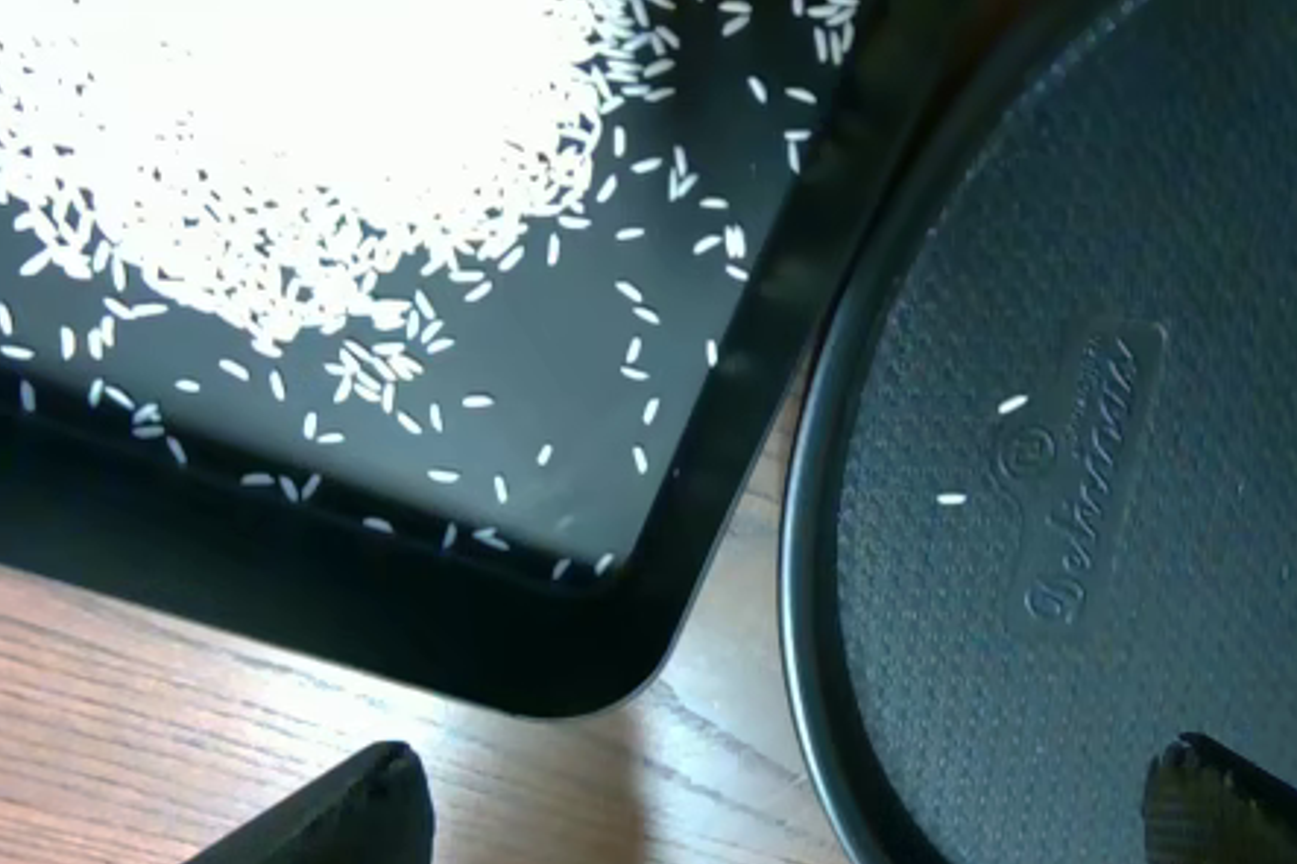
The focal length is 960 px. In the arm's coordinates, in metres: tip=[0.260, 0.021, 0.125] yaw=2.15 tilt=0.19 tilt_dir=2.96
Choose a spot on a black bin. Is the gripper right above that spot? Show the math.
Black bin: pixel (698, 511)
Going straight down, the gripper lands at: (714, 426)
Error right in the image ≈ -0.004 m
Error up in the image ≈ -0.018 m
Image right, in the arm's axes = (cos(yaw), sin(yaw)) = (cos(2.15), sin(2.15)) = (-0.547, 0.837)
Image up, in the arm's axes = (-sin(yaw), cos(yaw)) = (-0.837, -0.547)
Move = error right × image right + error up × image up = -0.004 × (-0.547, 0.837) + (-0.018) × (-0.837, -0.547) = (0.017, 0.006) m
New position = tip + move = (0.260, 0.021) + (0.017, 0.006) = (0.277, 0.027) m
Distance to move = √(0.017² + 0.006²) = 0.018 m
Lined up (within 0.02 m)? 0.018 < 0.02, so yes
